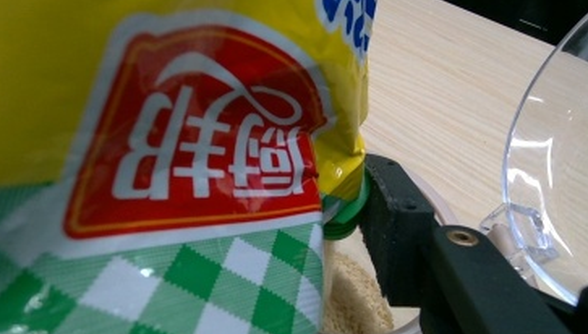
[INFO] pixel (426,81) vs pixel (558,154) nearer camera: pixel (558,154)
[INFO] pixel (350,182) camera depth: 0.087 metres
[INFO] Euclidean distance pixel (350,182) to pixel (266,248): 0.033 metres
